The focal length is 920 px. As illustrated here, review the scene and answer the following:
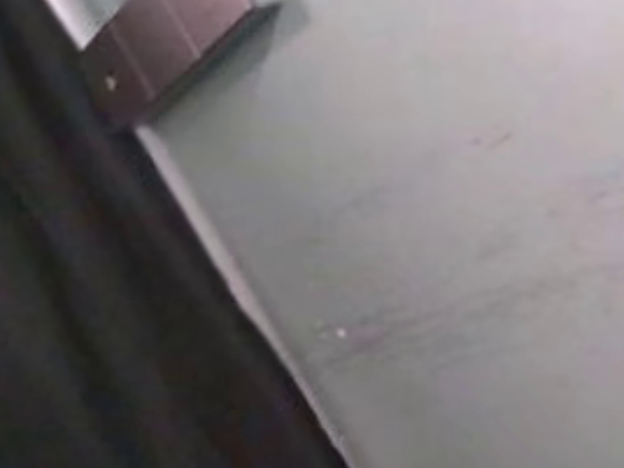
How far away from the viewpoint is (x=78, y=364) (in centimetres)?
100.7

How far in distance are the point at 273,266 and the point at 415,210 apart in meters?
0.216

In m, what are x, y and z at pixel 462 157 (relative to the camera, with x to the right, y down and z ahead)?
(0.131, -0.067, 0.803)

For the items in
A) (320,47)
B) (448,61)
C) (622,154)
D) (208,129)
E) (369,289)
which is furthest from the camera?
(208,129)

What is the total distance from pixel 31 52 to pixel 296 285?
366 millimetres

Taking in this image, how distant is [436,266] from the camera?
86.5 centimetres

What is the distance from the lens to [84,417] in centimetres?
100.1

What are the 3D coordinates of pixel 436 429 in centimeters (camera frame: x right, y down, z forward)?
(13.0, 20.5, 94.3)

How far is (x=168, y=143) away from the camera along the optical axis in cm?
104.8

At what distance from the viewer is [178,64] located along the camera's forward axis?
93.5 centimetres

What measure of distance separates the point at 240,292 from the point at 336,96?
28.0 cm

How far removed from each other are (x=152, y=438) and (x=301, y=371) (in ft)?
0.582

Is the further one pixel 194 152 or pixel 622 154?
pixel 194 152

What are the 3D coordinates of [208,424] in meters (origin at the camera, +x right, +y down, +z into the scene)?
(-0.114, 0.212, 1.027)

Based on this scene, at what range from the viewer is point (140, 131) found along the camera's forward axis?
1051mm

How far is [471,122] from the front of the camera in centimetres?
78.5

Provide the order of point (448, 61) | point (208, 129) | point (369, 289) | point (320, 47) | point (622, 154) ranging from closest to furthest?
point (622, 154)
point (448, 61)
point (320, 47)
point (369, 289)
point (208, 129)

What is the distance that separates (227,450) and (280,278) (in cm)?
20.3

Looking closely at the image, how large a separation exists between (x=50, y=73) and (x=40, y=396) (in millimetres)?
338

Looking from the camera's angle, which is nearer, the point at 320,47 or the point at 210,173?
the point at 320,47

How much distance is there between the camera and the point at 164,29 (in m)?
0.928

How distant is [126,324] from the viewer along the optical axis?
1.022m

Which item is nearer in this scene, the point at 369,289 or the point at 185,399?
the point at 369,289
